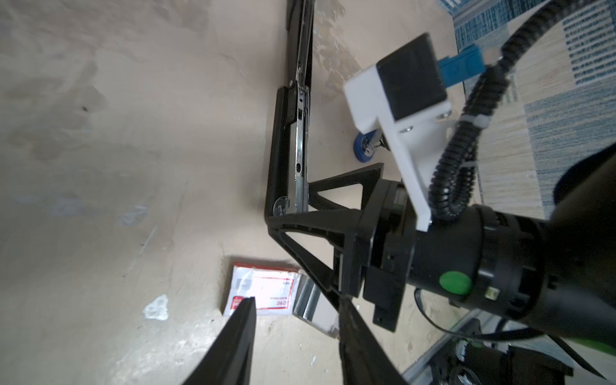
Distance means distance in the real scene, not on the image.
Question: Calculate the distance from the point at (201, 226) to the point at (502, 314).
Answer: 21.0 centimeters.

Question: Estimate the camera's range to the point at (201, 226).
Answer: 18.8 centimeters.

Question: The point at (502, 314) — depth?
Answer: 11.8 centimeters.

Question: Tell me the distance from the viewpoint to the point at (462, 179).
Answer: 12.0 centimeters.

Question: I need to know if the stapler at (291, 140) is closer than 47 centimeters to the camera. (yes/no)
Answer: Yes.

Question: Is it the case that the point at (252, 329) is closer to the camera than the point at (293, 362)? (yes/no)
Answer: Yes.

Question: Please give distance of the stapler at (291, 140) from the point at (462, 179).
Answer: 14.3 centimeters.

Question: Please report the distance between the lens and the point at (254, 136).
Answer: 22.6 centimeters.

